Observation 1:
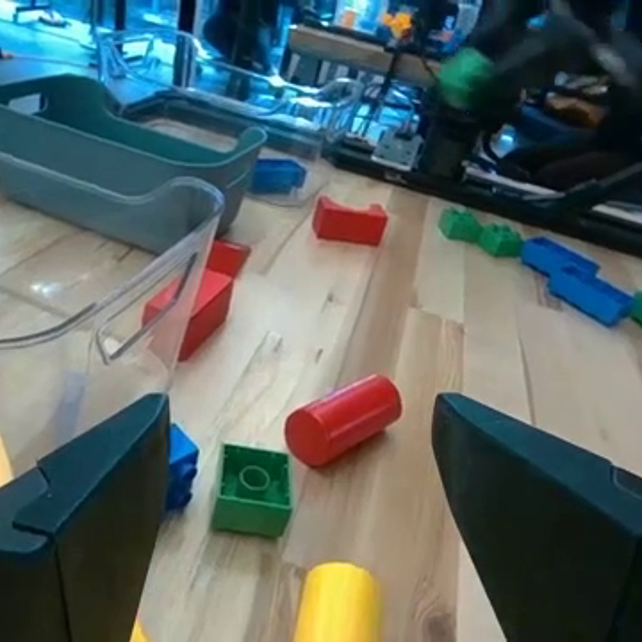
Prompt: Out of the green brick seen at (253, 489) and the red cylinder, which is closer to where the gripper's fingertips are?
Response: the green brick

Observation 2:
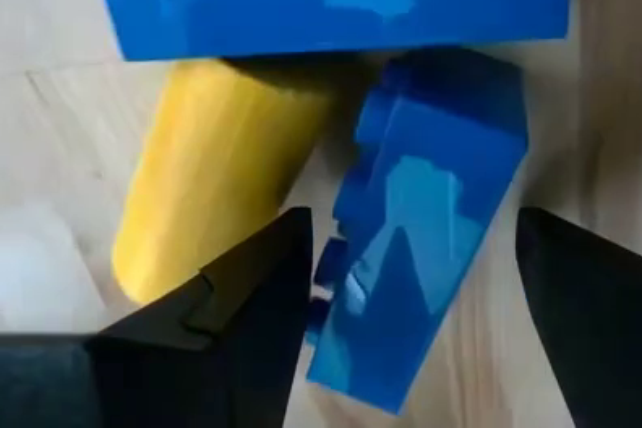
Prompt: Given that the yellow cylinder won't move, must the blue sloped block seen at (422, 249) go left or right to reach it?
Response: left

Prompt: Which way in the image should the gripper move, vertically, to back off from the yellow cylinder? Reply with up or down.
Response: down

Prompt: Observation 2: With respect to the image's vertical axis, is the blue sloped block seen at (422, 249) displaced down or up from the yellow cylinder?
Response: down

